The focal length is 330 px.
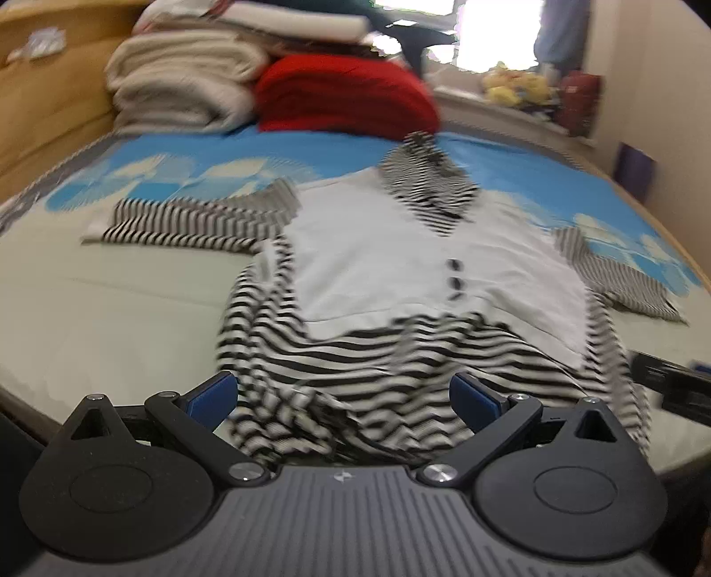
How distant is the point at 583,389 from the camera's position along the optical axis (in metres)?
0.313

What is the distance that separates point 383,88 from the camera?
827mm

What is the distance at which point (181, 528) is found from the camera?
0.041 metres

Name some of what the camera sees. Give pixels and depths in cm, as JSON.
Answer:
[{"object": "white vest panel", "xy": [400, 266], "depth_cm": 45.5}, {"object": "red quilt", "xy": [347, 98], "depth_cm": 85.7}, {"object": "bed", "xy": [111, 302], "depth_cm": 35.4}]

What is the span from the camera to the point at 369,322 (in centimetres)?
36.8

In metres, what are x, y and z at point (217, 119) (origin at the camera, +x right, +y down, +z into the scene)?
(-0.400, -0.548, 0.868)

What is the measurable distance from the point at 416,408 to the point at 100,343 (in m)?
0.353

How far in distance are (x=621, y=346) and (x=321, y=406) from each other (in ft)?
1.306

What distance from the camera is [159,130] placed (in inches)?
34.86

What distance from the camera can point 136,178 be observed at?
2.100 ft

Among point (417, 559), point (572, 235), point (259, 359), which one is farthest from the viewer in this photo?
point (572, 235)

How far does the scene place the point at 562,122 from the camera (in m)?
1.266

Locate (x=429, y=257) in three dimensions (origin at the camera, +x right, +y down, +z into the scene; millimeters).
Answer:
(123, -57, 475)

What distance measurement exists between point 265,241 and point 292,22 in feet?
2.816

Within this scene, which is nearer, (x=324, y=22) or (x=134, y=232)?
(x=134, y=232)

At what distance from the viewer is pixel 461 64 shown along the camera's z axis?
179.2 cm

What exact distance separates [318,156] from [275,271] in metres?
0.506

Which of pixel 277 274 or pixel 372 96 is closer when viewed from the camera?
pixel 277 274
